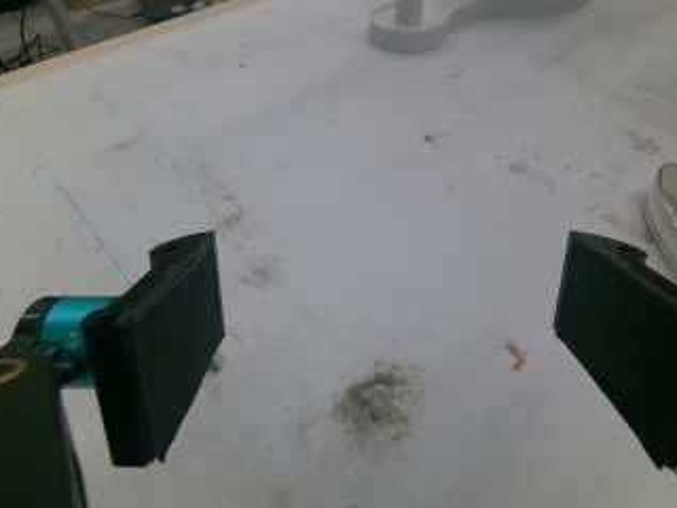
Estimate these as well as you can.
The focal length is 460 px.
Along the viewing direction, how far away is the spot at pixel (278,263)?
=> ~20.5 centimetres.
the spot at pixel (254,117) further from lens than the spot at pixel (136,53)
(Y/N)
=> N.
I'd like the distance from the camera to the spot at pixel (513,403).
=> ~15.6 centimetres.
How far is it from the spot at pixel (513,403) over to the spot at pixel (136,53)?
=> ~35.6 centimetres.
